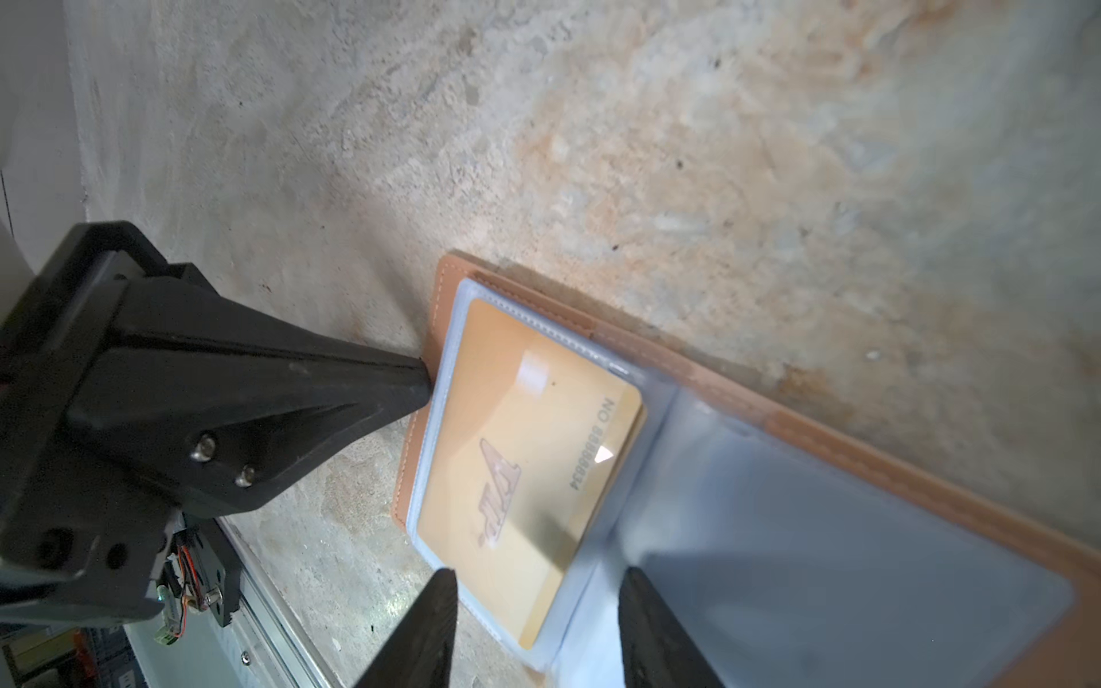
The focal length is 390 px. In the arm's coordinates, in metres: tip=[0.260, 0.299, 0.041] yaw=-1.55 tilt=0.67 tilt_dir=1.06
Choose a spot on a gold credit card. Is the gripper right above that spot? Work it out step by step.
Gold credit card: pixel (523, 465)
Where the gripper would land: (549, 567)
Error right in the picture: about -0.008 m
Error up in the picture: about 0.024 m
Picture right, in the arm's axes = (cos(yaw), sin(yaw)) = (cos(-1.55), sin(-1.55)) = (0.021, -1.000)
Picture up, in the arm's axes = (-sin(yaw), cos(yaw)) = (1.000, 0.021)
Move = error right * picture right + error up * picture up = -0.008 * (0.021, -1.000) + 0.024 * (1.000, 0.021) = (0.024, 0.009) m
Target = tip + move = (0.260, 0.299) + (0.024, 0.009) = (0.284, 0.308) m
Length of the move = sqrt(0.024^2 + 0.009^2) = 0.026 m
Lined up (within 0.02 m)? 0.026 >= 0.02, so no
